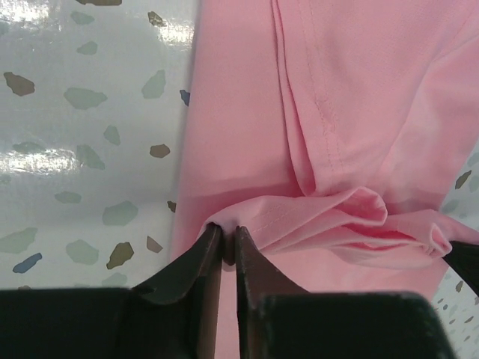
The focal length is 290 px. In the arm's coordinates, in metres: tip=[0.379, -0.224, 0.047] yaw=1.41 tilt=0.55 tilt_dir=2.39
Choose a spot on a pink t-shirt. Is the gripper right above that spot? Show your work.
Pink t-shirt: at (360, 112)
Spot straight below the gripper: (213, 203)
Offset right in the picture ≈ 0.085 m
Offset up in the picture ≈ 0.053 m
Picture right, in the arm's axes = (cos(yaw), sin(yaw)) = (cos(1.41), sin(1.41)) = (0.160, 0.987)
Picture up, in the arm's axes = (-sin(yaw), cos(yaw)) = (-0.987, 0.160)
Move = offset right × picture right + offset up × picture up = 0.085 × (0.160, 0.987) + 0.053 × (-0.987, 0.160) = (-0.039, 0.092) m
Goal = tip + move = (0.379, -0.224) + (-0.039, 0.092) = (0.340, -0.132) m
Distance to move = √((-0.039)² + 0.092²) = 0.100 m
Lined up (within 0.02 m)? 0.100 ≥ 0.02, so no
